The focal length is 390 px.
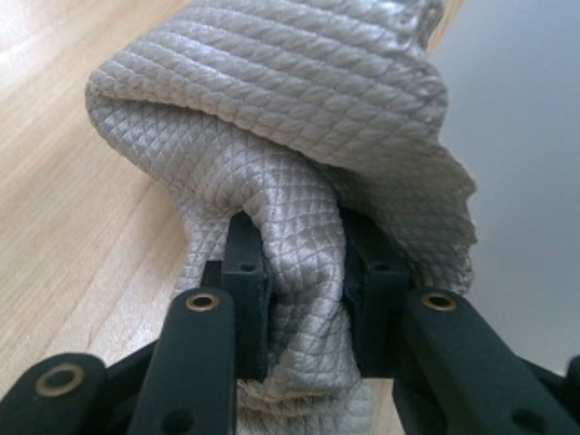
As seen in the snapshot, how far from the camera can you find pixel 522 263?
171mm

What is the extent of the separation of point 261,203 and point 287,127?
0.059 ft

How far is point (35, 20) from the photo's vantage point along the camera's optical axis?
178 mm

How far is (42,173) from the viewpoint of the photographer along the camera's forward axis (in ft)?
0.474

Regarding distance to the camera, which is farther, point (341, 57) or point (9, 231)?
point (9, 231)

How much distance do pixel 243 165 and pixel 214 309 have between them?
0.115ft

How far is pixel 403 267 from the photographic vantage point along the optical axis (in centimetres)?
8.0

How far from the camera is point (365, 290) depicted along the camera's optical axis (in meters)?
0.078

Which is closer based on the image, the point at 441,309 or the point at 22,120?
the point at 441,309

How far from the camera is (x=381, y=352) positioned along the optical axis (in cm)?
8.1

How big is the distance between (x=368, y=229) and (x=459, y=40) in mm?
187

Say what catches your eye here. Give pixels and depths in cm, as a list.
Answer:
- quilted grey cloth (299, 173): 8.9 cm

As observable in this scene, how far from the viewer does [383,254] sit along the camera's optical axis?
84 millimetres

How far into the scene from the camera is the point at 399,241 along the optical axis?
0.314ft

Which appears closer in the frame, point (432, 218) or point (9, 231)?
point (432, 218)

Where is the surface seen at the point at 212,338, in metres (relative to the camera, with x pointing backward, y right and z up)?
(-0.061, -0.012, -0.019)

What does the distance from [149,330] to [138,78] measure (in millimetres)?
81

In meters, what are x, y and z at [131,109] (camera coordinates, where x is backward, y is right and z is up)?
(-0.101, -0.042, 0.029)
